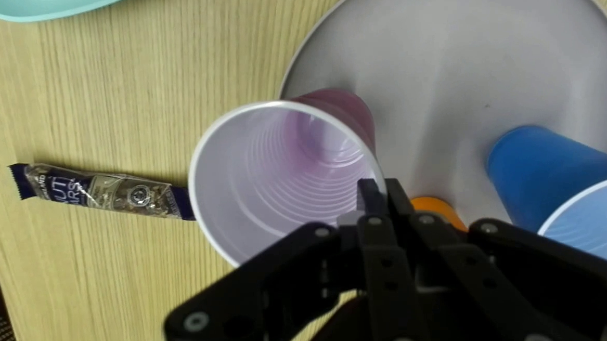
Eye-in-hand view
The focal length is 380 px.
Question: How far does point <492, 35> lie from the point of view of this shot?
A. 1020 millimetres
B. 271 millimetres
C. 1978 millimetres
D. 526 millimetres
Answer: B

Question: From this vantage point, how far off is point <158, 199>?
A. 336 millimetres
B. 187 millimetres
Answer: A

Question: i need the depth for point <462, 95>
A. 290 millimetres
B. 614 millimetres
C. 1302 millimetres
D. 137 millimetres
Answer: A

Question: how far away is point <94, 3> from the camera in this shot
A. 269 millimetres
B. 61 millimetres
C. 566 millimetres
D. 128 millimetres
Answer: A

Question: distance point <462, 95> and point <158, 199>
A. 177 millimetres
B. 119 millimetres
C. 79 millimetres
D. 265 millimetres
Answer: D

